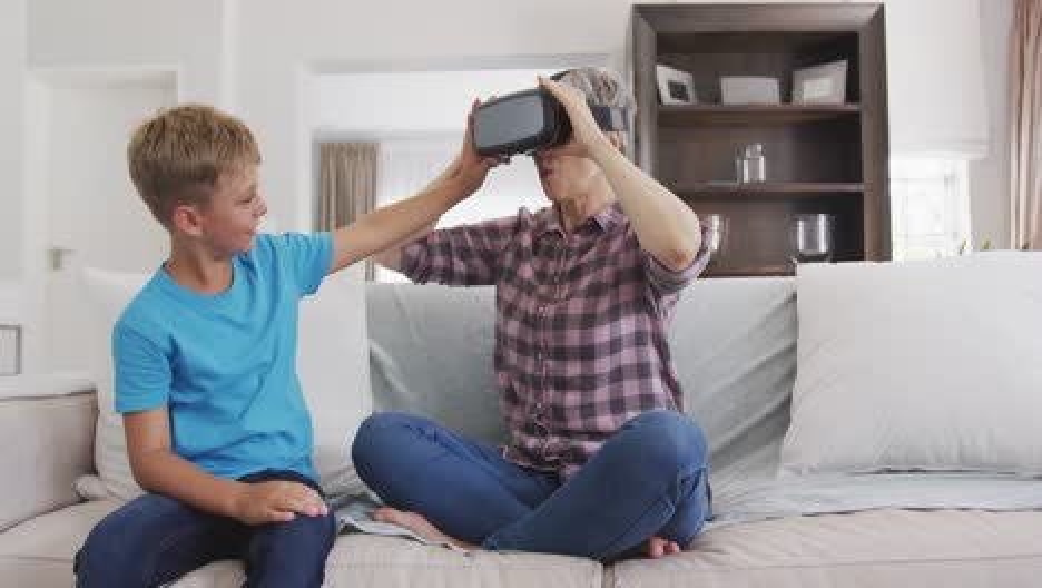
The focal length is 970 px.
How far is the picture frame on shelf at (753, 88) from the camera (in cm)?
382.0
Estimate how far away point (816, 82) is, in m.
3.806
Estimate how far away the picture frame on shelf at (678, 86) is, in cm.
378.9
